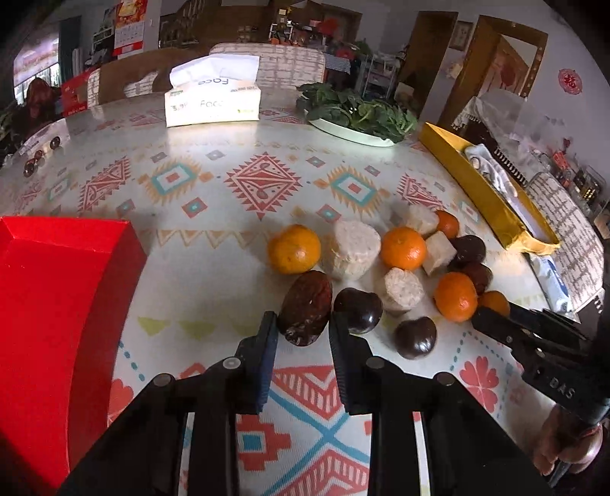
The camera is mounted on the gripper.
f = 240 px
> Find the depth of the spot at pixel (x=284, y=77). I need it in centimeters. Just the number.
62.9
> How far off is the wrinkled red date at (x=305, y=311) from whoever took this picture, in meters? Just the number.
0.111
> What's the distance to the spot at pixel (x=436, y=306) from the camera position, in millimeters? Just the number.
157
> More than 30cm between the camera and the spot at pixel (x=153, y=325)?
no
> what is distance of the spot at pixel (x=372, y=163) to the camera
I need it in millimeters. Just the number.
277
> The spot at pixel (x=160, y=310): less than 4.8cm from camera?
no
